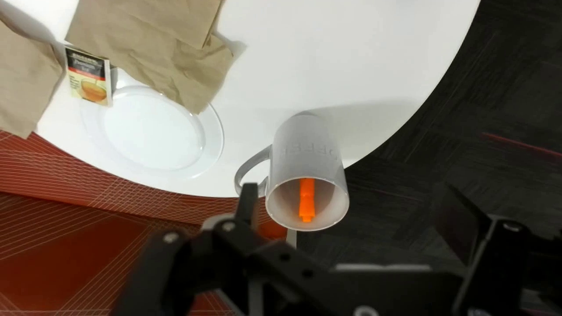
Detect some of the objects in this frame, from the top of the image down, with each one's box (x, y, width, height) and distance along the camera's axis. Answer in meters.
1. brown paper napkin: [66, 0, 167, 114], 0.376 m
2. brown paper napkin: [0, 18, 62, 120], 0.383 m
3. tea bag packet: [65, 46, 47, 60], 0.378 m
4. white plate: [80, 86, 143, 92], 0.430 m
5. white mug: [234, 113, 115, 118], 0.350 m
6. orange plastic object: [299, 178, 16, 45], 0.371 m

